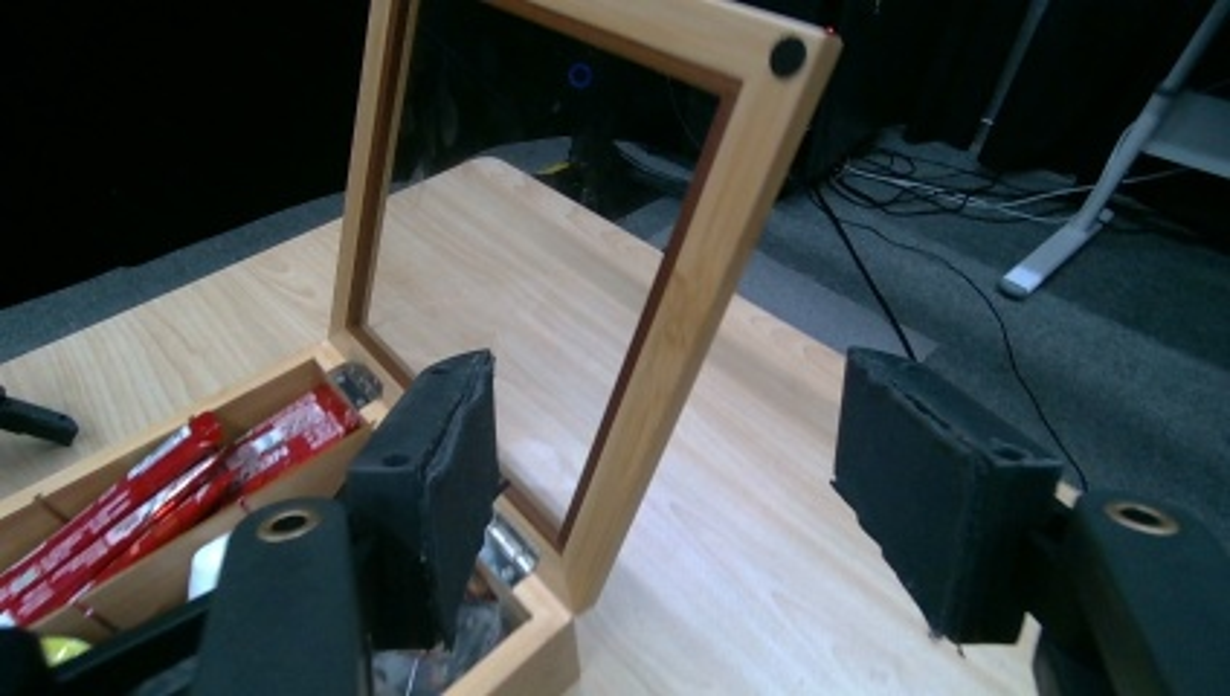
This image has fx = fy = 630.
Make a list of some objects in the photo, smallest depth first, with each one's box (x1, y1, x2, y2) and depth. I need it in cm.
wooden box with glass lid: [0, 0, 838, 693]; 24.6 cm
red snack packet: [9, 455, 220, 626]; 28.4 cm
red snack packet: [90, 467, 235, 586]; 30.3 cm
red snack packet: [0, 412, 223, 612]; 32.0 cm
red snack packet: [223, 383, 360, 496]; 35.1 cm
white metal table leg: [998, 0, 1230, 299]; 155.4 cm

